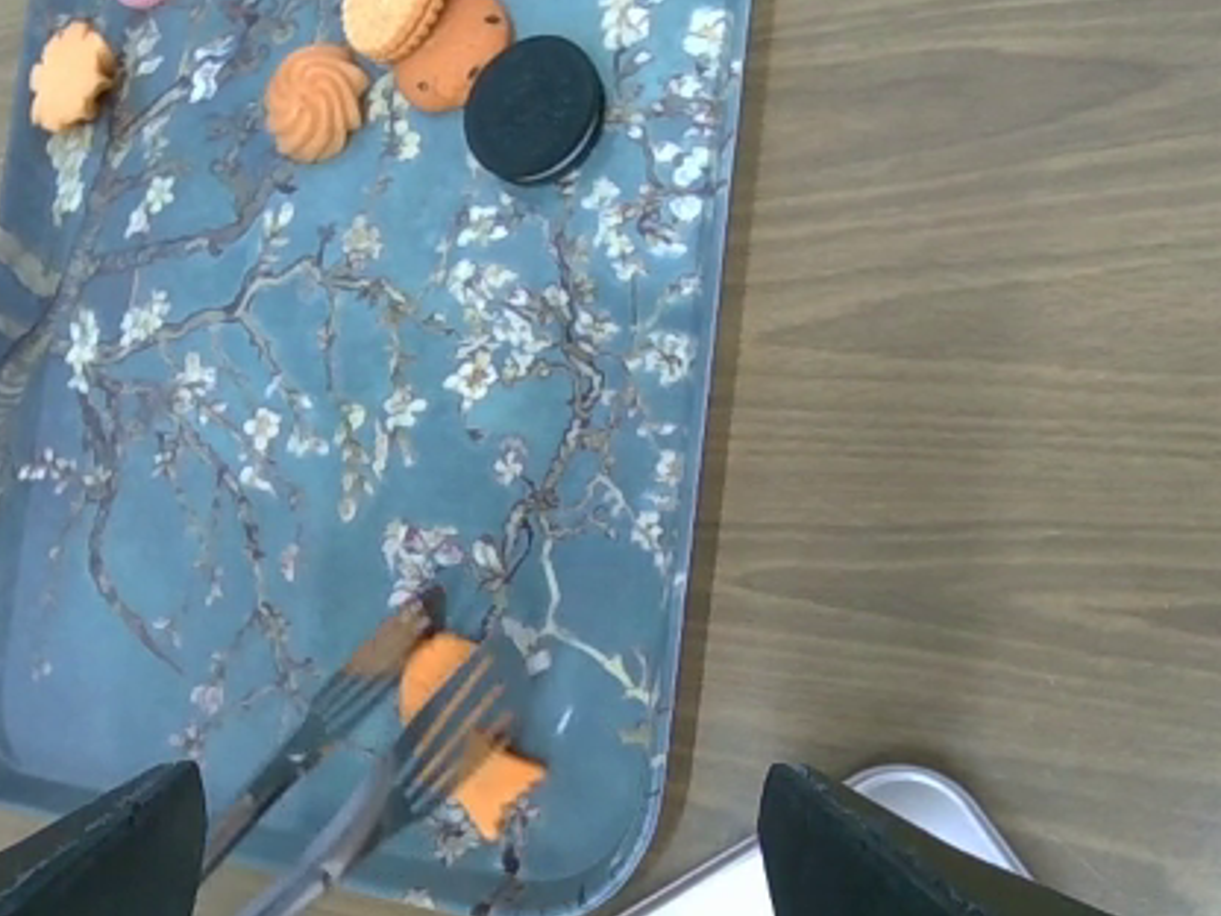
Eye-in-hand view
Q1. the black cookie seen at (x=538, y=101), width
Measure in inches. Answer in JSON.
A1. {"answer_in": 1.8}

Q2. Estimate the distance between the camera and the black cookie seen at (x=538, y=101). Measure in inches. Answer in JSON.
A2. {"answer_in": 14.3}

Q3. How far is the floral tray seen at (x=283, y=394) from the round orange cookie seen at (x=474, y=30) (inches)? Answer in JSON.
A3. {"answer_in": 5.4}

